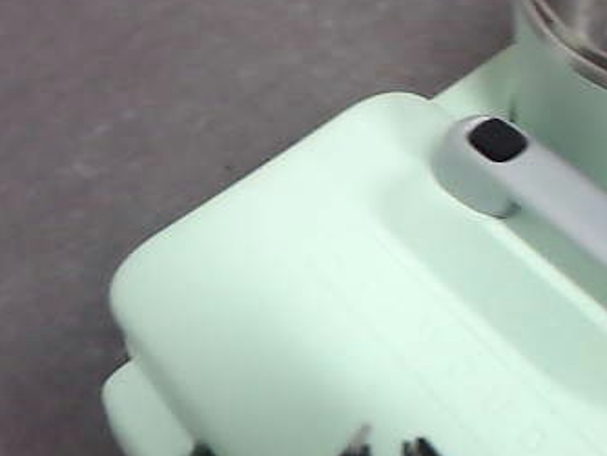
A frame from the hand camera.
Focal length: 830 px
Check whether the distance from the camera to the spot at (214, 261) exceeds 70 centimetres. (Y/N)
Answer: N
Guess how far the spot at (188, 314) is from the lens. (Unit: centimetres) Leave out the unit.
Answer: 32.2
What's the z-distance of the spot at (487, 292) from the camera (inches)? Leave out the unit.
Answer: 11.9
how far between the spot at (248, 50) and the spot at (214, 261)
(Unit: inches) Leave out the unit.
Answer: 9.5
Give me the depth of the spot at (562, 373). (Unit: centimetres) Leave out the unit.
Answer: 27.8
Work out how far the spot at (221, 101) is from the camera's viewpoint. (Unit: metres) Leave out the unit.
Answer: 0.517
